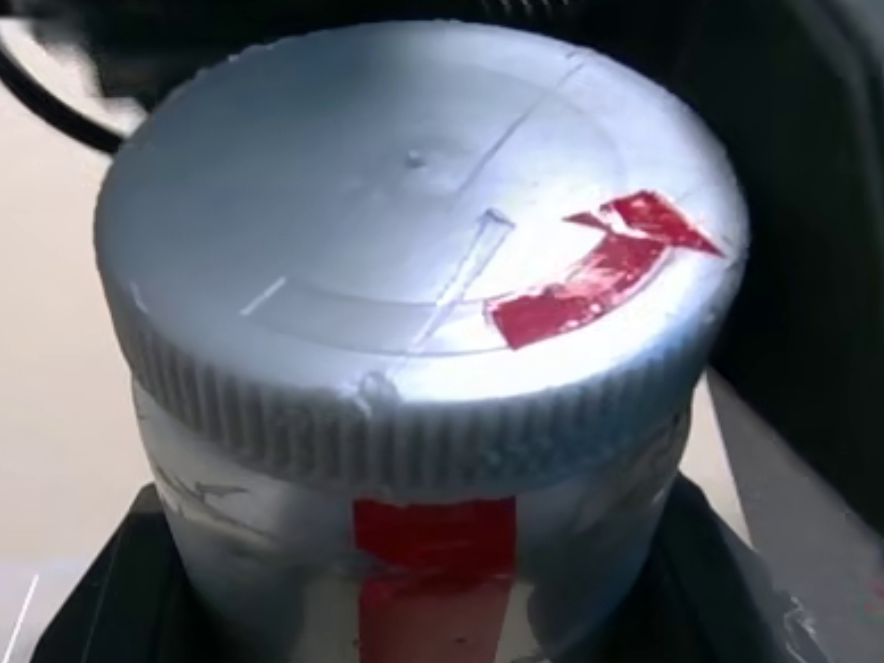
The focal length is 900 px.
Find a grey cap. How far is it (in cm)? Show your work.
Pixel: (430, 257)
Edge pixels: (98, 258), (741, 258)
Apparent span = 741 - 98 = 643 px
Real span ≈ 5.4 cm
Depth = focal length * real span / apparent span = 900 * 5.4 / 643 = 7.6 cm
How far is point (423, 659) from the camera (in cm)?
9.2
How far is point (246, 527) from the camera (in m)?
0.08
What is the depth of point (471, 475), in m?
0.07
